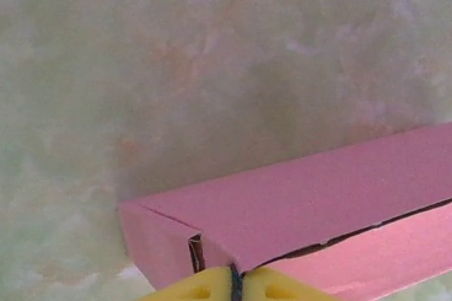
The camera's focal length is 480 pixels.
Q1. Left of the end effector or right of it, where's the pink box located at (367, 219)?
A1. right

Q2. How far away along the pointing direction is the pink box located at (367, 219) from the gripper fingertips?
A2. 24 millimeters

